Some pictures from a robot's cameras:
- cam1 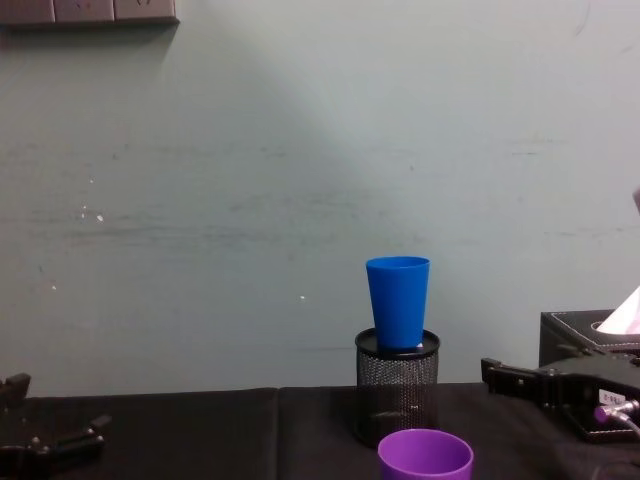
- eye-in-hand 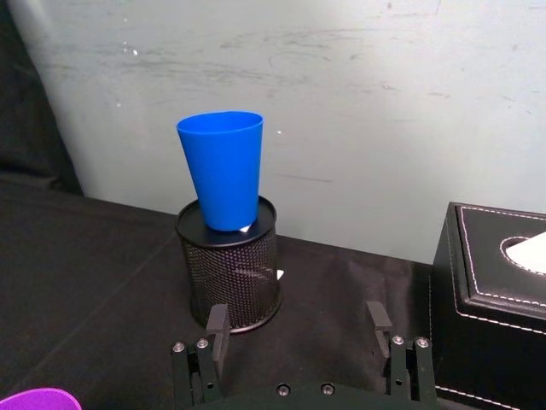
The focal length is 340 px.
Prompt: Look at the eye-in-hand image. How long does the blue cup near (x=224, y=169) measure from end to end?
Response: 3.8 in.

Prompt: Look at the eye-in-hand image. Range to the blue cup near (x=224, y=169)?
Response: 9.2 in.

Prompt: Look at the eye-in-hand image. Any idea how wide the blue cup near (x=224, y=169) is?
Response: 2.0 in.

